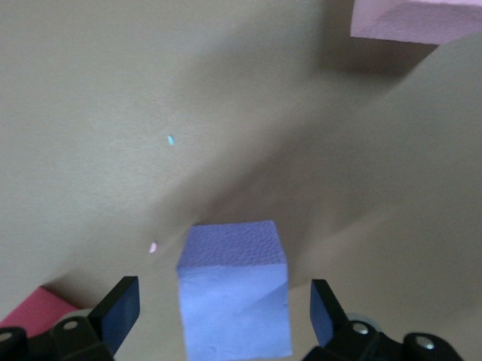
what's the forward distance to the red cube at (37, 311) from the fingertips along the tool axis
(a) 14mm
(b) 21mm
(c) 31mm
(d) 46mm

c

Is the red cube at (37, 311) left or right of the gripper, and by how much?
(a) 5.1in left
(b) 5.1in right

a

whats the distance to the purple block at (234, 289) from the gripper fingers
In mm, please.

17mm.

